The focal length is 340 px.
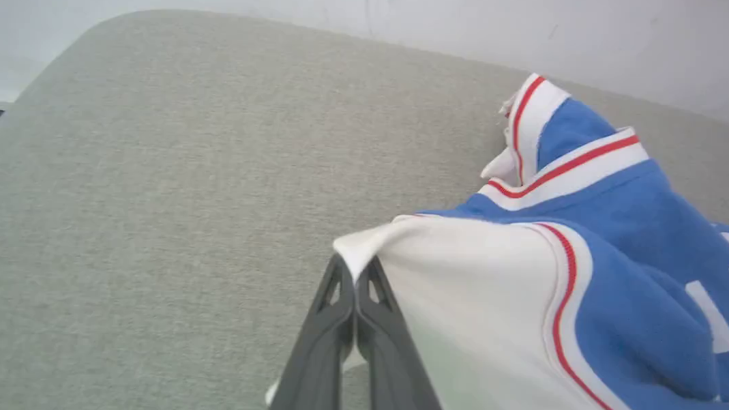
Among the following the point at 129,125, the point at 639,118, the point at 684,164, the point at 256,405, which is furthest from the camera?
the point at 639,118

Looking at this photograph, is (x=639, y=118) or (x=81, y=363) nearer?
(x=81, y=363)

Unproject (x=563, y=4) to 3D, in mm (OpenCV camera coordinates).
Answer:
(262, -265, 438)

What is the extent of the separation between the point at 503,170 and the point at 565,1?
0.35m

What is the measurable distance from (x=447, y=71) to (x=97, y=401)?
0.37 m

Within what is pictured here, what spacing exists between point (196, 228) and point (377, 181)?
11.7cm

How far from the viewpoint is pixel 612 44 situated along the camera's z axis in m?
0.47

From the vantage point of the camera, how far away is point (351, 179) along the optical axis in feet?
0.76

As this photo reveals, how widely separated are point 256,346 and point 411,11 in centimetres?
46.7

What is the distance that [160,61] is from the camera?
0.958 ft

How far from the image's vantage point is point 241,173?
0.22 m

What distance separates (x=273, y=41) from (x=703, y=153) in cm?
45.0

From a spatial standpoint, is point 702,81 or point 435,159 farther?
point 702,81

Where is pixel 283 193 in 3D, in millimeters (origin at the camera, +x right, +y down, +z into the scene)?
(-53, -7, 218)

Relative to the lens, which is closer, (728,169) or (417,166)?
(417,166)

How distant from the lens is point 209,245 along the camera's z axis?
0.633 feet

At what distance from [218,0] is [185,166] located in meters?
0.38

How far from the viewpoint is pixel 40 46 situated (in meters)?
0.55

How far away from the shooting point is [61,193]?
205mm

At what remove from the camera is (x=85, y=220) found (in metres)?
0.20

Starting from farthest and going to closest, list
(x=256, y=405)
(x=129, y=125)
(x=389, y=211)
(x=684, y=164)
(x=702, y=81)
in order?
(x=702, y=81)
(x=684, y=164)
(x=129, y=125)
(x=389, y=211)
(x=256, y=405)

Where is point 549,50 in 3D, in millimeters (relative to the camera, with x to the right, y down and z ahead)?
(271, -226, 492)

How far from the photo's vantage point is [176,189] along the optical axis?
0.21m
